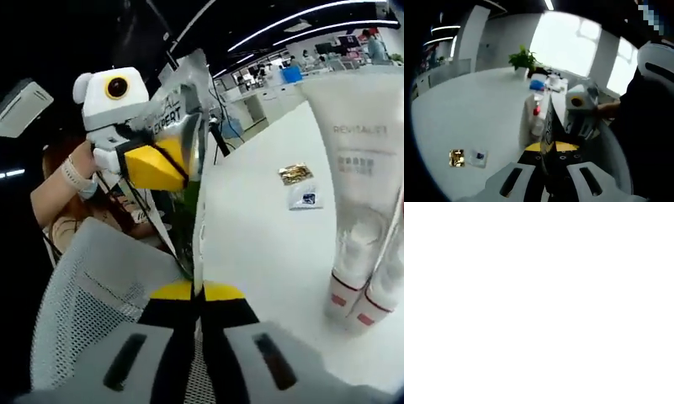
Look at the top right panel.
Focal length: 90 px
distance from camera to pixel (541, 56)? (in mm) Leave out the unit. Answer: 2090
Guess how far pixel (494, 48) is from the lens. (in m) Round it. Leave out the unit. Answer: 2.03
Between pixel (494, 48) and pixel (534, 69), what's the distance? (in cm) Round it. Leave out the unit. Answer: 225
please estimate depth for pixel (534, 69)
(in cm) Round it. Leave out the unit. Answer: 103
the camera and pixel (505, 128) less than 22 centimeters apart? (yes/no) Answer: No.
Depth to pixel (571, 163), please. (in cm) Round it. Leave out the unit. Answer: 6
